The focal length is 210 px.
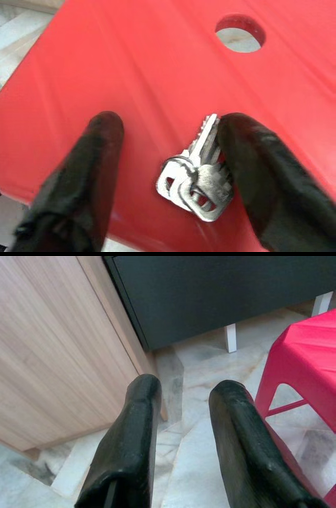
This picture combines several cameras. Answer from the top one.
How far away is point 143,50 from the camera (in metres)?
0.13

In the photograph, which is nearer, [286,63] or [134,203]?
[134,203]

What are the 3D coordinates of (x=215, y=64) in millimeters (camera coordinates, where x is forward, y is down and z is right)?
(120, -33, 29)

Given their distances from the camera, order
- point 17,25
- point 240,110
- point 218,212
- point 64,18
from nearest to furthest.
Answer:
point 218,212
point 240,110
point 64,18
point 17,25

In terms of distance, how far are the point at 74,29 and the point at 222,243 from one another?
0.463 ft

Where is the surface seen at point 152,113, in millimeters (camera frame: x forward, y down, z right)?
(108, -5, -7)

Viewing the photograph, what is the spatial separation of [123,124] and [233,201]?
63 millimetres

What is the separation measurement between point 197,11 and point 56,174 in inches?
5.00

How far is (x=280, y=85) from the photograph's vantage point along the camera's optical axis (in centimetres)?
11.2

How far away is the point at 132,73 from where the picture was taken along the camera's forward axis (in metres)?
0.12

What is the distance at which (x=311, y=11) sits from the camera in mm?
132

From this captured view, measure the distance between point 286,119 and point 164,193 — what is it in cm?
7.2

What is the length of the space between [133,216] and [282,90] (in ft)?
0.32

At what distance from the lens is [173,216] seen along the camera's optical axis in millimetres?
89

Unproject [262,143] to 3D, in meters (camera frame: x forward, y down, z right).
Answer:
(0.065, 0.007, 0.031)

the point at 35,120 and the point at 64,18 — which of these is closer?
the point at 35,120

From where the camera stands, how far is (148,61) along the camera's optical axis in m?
0.12

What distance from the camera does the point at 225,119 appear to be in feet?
0.31

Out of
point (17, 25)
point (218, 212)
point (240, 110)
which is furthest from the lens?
point (17, 25)

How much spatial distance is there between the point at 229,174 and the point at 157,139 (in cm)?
3.8

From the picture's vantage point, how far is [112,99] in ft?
0.38

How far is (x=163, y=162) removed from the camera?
0.328 ft

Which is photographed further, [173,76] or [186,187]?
[173,76]
